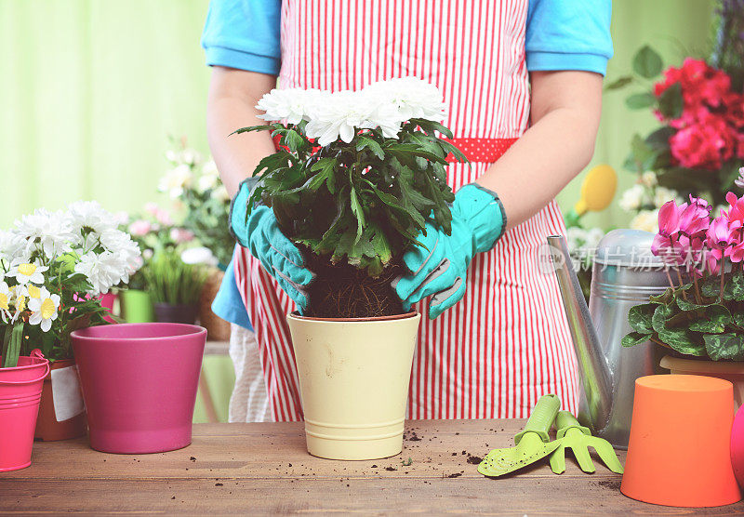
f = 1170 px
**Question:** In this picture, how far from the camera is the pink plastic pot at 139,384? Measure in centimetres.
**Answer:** Approx. 130.4cm

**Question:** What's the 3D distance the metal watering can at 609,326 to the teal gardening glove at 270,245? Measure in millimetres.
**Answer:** Approx. 413mm

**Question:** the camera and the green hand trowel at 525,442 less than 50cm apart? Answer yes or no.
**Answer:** No

